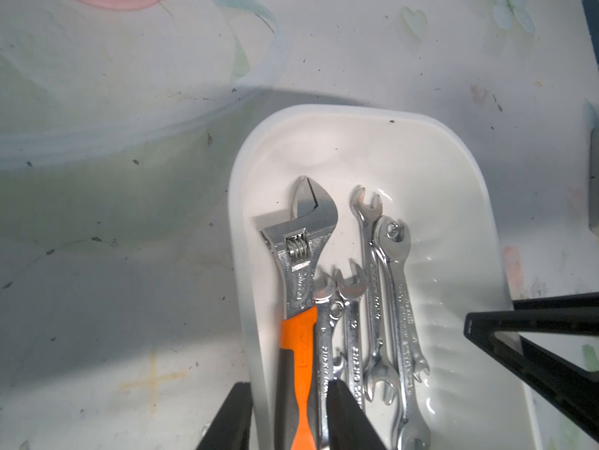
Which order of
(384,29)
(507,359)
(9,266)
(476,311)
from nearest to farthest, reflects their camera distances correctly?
1. (9,266)
2. (507,359)
3. (476,311)
4. (384,29)

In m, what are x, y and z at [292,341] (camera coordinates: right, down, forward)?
(-0.005, 0.068, 0.152)

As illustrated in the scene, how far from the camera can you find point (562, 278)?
308 mm

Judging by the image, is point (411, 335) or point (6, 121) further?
point (411, 335)

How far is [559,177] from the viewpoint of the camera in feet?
1.108

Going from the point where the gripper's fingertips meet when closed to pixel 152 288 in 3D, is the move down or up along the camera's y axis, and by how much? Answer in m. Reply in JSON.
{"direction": "up", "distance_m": 0.021}

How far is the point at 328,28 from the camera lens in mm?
226

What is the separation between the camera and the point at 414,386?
189 millimetres

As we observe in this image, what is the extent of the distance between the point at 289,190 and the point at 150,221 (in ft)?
0.295

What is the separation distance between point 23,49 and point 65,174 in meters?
0.069

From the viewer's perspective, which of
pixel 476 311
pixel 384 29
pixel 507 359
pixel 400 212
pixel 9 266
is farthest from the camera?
pixel 384 29

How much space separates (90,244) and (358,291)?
0.551ft

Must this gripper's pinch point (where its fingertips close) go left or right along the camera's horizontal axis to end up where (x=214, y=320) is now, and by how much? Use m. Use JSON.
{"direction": "left", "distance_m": 0.049}

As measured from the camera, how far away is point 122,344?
0.431ft

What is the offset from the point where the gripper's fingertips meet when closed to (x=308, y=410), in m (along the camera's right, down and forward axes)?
(0.009, 0.052, 0.058)

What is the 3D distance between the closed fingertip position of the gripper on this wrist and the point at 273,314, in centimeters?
7.0

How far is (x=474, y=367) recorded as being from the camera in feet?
0.577

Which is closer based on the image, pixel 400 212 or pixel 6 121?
pixel 6 121

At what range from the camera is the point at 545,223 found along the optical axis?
31.1cm

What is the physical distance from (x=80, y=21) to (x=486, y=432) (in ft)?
1.149

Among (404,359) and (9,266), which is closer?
(9,266)

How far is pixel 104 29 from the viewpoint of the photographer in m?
0.155

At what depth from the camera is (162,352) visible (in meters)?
0.138

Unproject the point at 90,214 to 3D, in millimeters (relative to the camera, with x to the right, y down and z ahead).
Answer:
(-117, -5, 136)

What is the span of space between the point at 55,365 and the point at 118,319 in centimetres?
3.2

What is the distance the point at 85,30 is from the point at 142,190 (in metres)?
0.096

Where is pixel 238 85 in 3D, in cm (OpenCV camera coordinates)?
(-4.4, -9.3, 18.4)
